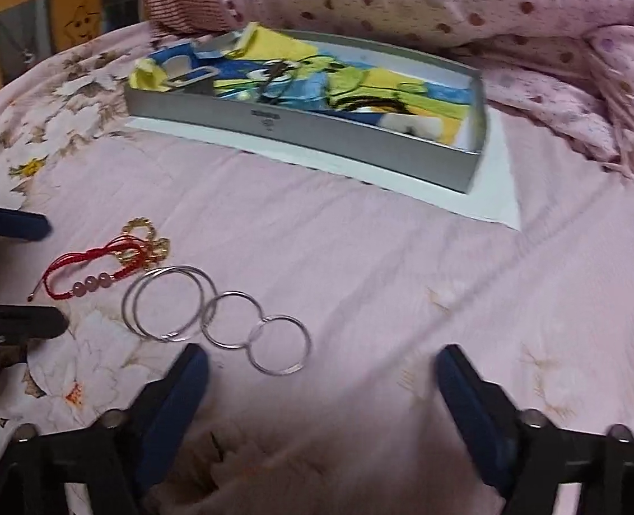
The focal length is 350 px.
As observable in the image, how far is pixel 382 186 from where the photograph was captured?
23.2 cm

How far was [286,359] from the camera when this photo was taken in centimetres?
14.1

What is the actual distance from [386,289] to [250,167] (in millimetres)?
134

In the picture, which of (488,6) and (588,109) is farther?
(588,109)

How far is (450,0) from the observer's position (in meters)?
0.293

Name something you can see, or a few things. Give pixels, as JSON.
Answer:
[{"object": "silver rings", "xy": [217, 315]}]

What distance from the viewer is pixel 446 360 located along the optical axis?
0.114m

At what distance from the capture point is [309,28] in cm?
43.4

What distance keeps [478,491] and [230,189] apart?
0.708 feet

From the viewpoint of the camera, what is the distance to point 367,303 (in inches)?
6.46

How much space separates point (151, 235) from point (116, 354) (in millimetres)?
78

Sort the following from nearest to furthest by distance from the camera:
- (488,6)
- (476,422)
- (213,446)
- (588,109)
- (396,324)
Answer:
(476,422), (213,446), (396,324), (488,6), (588,109)

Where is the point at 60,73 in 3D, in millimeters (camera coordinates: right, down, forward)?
(-407, -291, 373)

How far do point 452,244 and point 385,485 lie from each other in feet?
0.464

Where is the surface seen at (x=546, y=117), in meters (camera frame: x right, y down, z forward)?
(0.282, -0.173, 0.330)

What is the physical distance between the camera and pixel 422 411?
122mm

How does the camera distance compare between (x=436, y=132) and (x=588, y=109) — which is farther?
(x=588, y=109)

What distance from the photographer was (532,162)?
0.909 ft
